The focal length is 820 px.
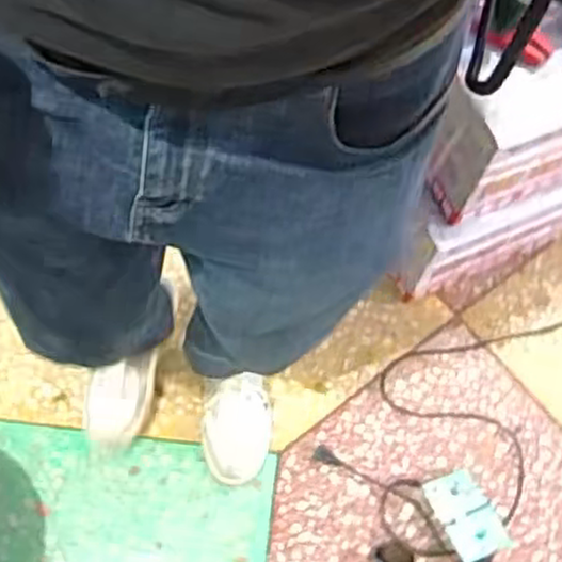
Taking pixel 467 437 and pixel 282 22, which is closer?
pixel 282 22

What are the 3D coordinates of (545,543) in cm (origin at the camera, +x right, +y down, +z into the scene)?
(38.3, 38.4, 120.7)

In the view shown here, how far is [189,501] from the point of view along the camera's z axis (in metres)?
1.195

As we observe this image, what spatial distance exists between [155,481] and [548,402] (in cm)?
62.2

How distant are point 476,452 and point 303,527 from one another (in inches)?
11.28

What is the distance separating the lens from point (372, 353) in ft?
4.272

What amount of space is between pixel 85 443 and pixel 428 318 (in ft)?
1.866

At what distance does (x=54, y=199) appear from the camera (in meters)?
0.521

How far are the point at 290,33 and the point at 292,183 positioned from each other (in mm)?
190

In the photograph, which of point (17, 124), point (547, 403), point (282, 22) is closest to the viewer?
point (282, 22)

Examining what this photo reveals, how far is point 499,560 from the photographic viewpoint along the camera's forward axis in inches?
46.45

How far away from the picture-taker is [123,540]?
3.813ft

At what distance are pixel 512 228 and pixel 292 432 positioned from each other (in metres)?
0.443

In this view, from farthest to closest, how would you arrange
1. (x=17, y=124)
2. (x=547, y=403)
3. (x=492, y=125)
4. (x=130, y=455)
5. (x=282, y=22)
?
(x=547, y=403), (x=130, y=455), (x=492, y=125), (x=17, y=124), (x=282, y=22)

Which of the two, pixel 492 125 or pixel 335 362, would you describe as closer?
pixel 492 125

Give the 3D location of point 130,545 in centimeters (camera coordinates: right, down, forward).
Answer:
(-22.1, 38.9, 116.2)

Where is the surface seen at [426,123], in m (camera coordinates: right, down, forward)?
(0.089, -0.097, 0.528)

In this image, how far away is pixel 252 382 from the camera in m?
1.206

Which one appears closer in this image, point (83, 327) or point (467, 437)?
point (83, 327)

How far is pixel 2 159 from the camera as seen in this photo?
20.40 inches

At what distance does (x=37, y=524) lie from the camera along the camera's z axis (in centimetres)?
116.4

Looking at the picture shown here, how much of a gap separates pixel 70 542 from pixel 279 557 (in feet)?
1.001

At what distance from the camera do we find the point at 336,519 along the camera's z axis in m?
1.197
